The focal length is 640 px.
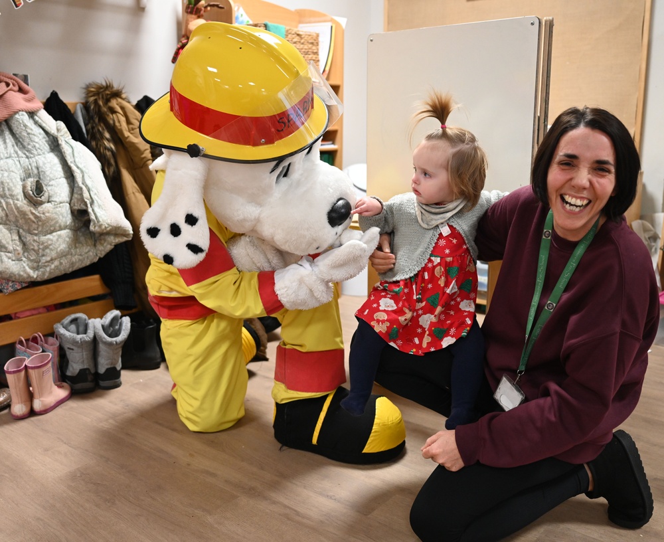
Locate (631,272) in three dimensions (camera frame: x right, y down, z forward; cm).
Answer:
(59, 0, 125)

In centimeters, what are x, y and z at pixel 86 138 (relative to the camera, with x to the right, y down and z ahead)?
(-95, -51, 246)

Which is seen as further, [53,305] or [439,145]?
[53,305]

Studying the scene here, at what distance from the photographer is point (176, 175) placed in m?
1.45

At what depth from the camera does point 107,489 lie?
5.31ft

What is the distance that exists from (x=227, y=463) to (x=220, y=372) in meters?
0.27

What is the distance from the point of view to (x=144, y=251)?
8.39 feet

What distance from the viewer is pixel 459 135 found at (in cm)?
155

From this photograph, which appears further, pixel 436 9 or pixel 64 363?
pixel 436 9

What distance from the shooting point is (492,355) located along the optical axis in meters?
1.55

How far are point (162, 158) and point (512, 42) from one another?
1.09 m

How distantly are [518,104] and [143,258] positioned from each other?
1.54m

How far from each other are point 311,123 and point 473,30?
0.74 meters

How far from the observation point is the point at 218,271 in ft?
5.40

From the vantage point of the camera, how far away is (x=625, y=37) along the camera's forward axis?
312 cm

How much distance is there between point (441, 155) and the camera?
5.08 feet

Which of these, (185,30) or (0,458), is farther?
(185,30)

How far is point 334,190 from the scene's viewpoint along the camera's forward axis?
1568 millimetres

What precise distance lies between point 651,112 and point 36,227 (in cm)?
290

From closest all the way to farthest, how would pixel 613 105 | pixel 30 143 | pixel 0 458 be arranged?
pixel 0 458 → pixel 30 143 → pixel 613 105

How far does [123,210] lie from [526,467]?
5.90 ft

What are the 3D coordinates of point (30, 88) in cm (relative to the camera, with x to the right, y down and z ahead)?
(-110, -66, 231)

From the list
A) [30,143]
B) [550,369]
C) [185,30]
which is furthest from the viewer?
[185,30]
